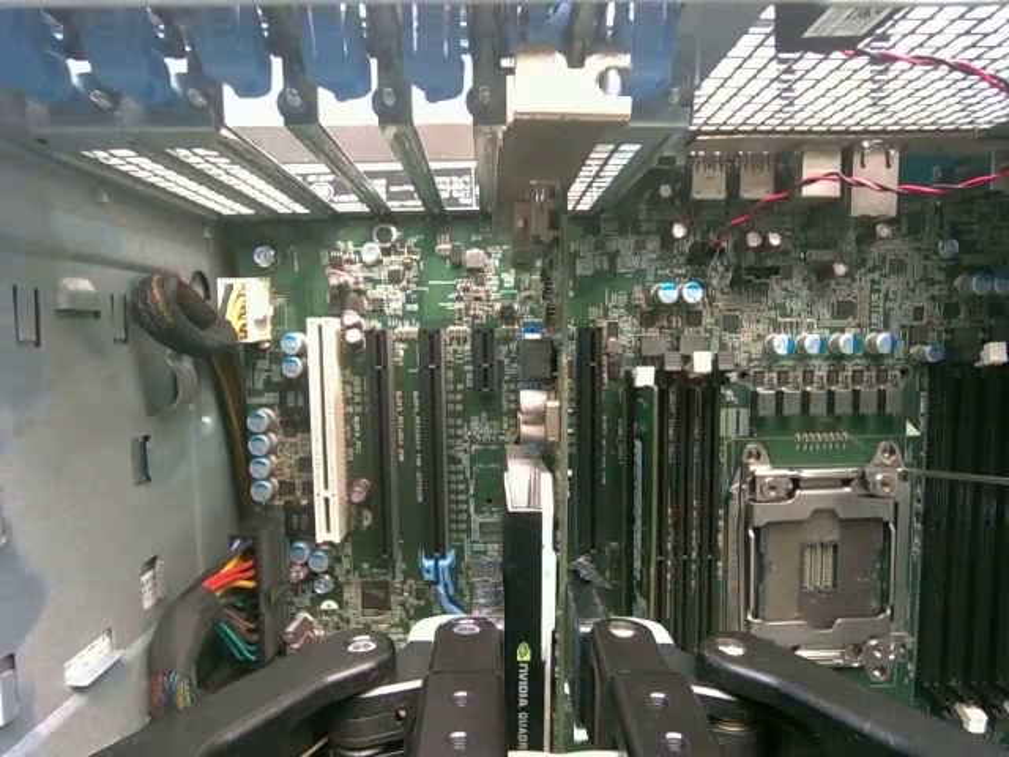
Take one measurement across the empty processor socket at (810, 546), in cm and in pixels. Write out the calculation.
Physical size ~ 7.7 cm
Opposite edges: (727, 546), (908, 546)
Apparent size = 908 - 727 = 181 px
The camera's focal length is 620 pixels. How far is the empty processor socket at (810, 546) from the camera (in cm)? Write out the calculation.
Depth = focal length * physical size / apparent size = 620 * 7.7 / 181 = 26.4 cm
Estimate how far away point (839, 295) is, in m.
0.246
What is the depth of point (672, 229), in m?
0.237
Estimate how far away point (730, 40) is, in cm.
12.7
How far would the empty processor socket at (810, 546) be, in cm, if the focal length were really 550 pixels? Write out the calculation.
Depth = focal length * physical size / apparent size = 550 * 7.7 / 181 = 23.4 cm
